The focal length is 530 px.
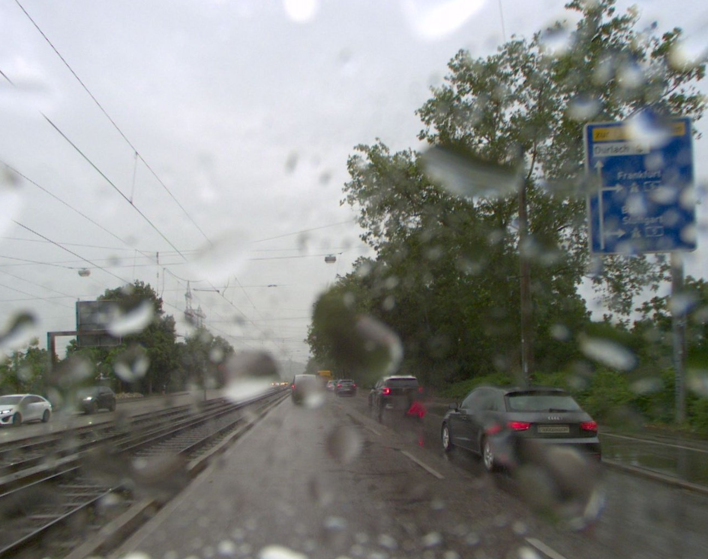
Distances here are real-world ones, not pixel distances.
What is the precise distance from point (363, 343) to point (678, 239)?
58.7m

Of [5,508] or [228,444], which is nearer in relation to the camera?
[5,508]

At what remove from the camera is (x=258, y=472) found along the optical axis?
25.6 ft

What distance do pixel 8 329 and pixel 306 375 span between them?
1043 inches

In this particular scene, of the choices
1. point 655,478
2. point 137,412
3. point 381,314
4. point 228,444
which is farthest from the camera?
point 381,314

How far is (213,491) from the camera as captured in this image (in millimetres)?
6429

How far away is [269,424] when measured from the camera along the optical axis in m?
16.1

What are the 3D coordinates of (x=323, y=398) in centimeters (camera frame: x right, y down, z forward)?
(-192, 700, 3065)

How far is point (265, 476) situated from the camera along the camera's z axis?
24.5ft

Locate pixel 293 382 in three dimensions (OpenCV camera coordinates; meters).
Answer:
(-3.71, 6.05, 30.53)

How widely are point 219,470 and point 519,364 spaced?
2082cm

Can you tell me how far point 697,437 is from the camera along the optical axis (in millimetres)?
12685

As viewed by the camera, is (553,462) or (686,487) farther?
(686,487)

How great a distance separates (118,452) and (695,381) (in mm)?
14636

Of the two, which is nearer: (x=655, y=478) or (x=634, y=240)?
(x=655, y=478)

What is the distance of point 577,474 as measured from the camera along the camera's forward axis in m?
7.64

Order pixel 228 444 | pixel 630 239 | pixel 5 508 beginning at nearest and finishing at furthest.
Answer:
pixel 5 508
pixel 228 444
pixel 630 239

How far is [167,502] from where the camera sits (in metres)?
5.74

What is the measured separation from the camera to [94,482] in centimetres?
809

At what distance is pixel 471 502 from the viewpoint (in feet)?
20.4

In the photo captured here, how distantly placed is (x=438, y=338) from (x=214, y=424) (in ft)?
61.0

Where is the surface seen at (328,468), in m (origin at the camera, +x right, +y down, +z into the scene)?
(-0.44, 3.05, 8.27)

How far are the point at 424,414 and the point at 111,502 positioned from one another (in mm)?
14245
